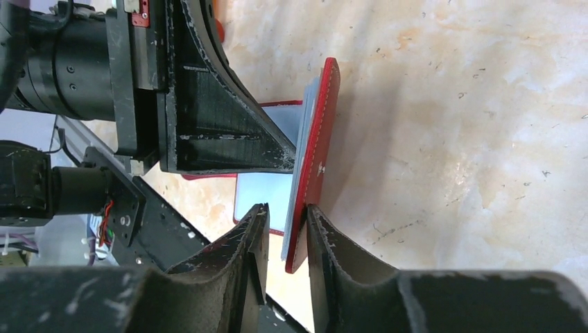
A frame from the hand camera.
Only counting the approach direction, the red cover at (321,127) is forward of the fingertip plane by 0.029 metres.
Horizontally, the red cover at (321,127) is offset from the gripper to the right.
